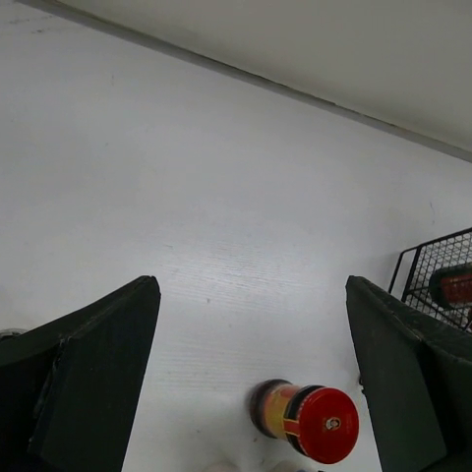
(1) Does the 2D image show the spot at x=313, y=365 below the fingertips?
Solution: yes
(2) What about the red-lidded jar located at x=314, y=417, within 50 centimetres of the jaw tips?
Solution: yes
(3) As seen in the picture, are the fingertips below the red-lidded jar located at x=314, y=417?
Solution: no
